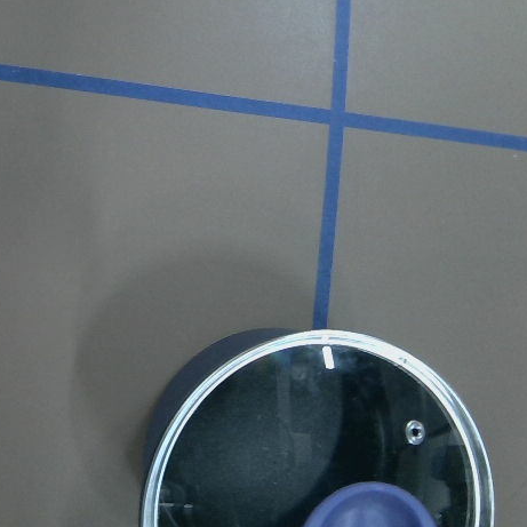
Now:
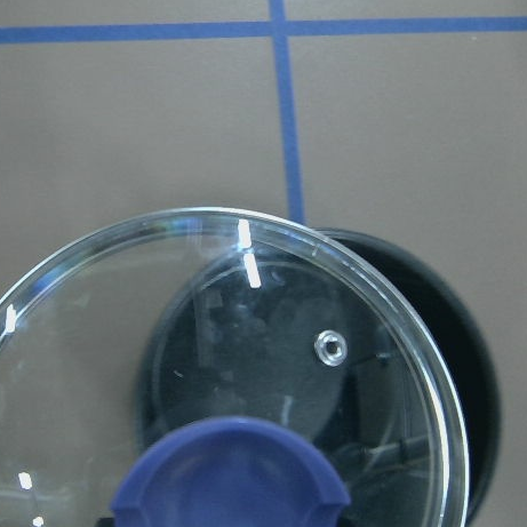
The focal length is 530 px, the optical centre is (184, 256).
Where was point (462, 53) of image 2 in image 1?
[502, 169]
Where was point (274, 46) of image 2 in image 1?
[330, 134]
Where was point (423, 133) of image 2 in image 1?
[453, 238]
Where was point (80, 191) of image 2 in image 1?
[126, 240]
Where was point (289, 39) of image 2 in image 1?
[345, 129]
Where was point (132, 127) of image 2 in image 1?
[184, 188]
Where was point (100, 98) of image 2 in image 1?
[159, 156]
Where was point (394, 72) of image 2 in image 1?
[436, 177]
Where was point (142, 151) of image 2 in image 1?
[190, 212]
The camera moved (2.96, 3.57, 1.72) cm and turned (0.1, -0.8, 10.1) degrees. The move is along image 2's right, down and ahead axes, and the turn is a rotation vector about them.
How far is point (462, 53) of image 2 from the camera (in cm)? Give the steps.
Match in image 1: (502, 169)
Lens distortion: small
Without the rotation = (502, 169) rotated by (-0.1, 0.8, -10.1) degrees = (492, 114)
Disparity in y = 114 - 53 = 61 px
Pixels from centre = 114 - 256 = -142 px
Depth = (focal length · move down - pixels from centre · move ahead) / disparity = (530 · 3.57 - (-142) · 1.72) / 61 = (1892.1 - (-244.24)) / 61 = 2136.34 / 61 = 35.0 cm
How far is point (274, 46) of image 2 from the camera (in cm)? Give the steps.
Match in image 1: (330, 134)
Lens distortion: small
Without the rotation = (330, 134) rotated by (-0.1, 0.8, -10.1) degrees = (314, 110)
Disparity in y = 110 - 46 = 64 px
Pixels from centre = 110 - 256 = -146 px
Depth = (focal length · move down - pixels from centre · move ahead) / disparity = (530 · 3.57 - (-146) · 1.72) / 64 = (1892.1 - (-251.12)) / 64 = 2143.22 / 64 = 33.5 cm
